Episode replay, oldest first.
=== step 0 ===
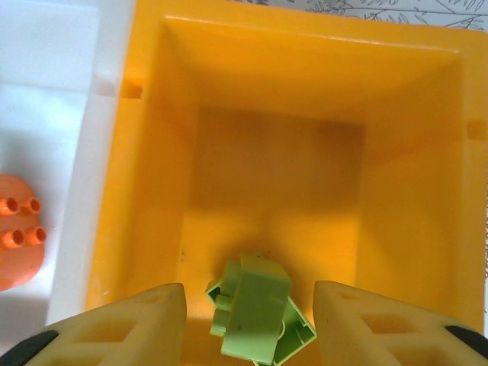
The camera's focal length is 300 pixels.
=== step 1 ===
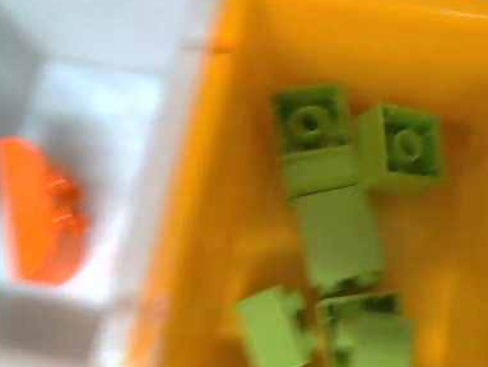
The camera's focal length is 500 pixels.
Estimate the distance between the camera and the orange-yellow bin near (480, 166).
20.5 cm.
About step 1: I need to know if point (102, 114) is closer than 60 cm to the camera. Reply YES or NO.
YES.
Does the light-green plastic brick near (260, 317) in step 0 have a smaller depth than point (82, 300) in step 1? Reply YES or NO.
YES.
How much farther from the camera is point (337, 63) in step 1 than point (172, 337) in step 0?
12.9 cm.
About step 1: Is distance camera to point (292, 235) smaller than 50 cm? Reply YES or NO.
YES.
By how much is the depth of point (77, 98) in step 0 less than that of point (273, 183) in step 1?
6.3 cm.
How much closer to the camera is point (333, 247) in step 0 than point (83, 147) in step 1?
8.9 cm.
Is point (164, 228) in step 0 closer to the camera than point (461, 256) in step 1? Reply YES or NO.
YES.
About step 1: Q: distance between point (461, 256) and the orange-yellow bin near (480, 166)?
3.9 cm.
